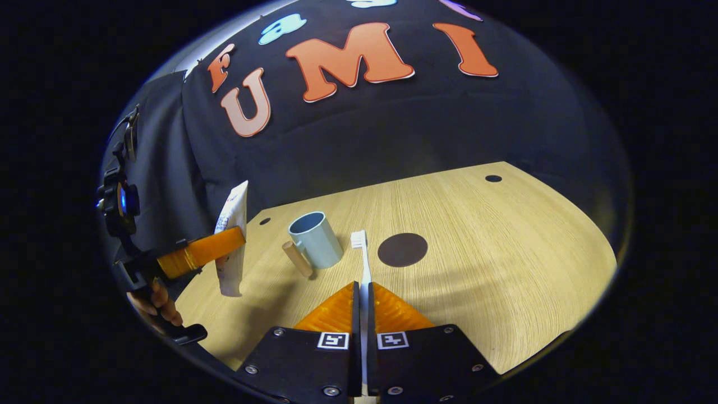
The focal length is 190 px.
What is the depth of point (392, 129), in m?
0.494
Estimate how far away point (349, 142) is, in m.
0.548
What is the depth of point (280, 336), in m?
0.064
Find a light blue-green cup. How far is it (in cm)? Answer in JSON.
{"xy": [312, 234], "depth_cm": 27.9}
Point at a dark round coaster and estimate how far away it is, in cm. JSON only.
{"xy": [402, 248], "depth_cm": 30.4}
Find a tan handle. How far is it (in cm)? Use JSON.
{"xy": [290, 248], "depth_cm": 26.6}
